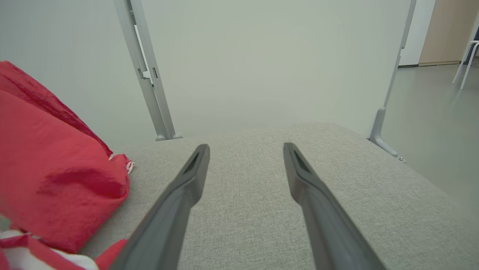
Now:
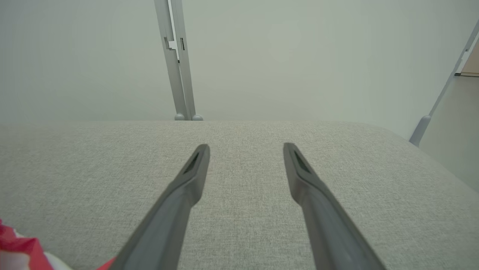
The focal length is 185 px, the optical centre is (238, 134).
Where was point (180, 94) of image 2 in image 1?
[158, 117]
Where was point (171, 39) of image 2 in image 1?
[144, 69]
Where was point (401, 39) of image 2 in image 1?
[344, 46]
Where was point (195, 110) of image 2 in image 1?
[174, 130]
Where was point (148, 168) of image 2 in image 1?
[133, 182]
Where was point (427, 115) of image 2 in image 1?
[382, 107]
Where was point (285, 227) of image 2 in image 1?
[243, 208]
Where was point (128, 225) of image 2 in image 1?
[120, 226]
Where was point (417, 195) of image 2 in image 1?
[349, 172]
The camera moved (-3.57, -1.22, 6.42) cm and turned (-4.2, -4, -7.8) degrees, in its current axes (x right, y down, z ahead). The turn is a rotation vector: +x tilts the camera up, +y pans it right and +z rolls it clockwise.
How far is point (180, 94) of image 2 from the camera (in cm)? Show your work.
Match in image 1: (158, 117)
Lens distortion: small
Without the rotation = (158, 117) rotated by (4.2, 4, 7.8) degrees = (176, 94)
Disparity in x = 176 - 180 = -4 px, too small to triangulate
Estimated depth ~ 68.1 cm
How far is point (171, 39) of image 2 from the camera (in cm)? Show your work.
Match in image 1: (144, 69)
Lens distortion: small
Without the rotation = (144, 69) rotated by (4.2, 4, 7.8) degrees = (168, 44)
Disparity in y = 44 - 39 = 5 px, too small to triangulate
Estimated depth ~ 58.5 cm
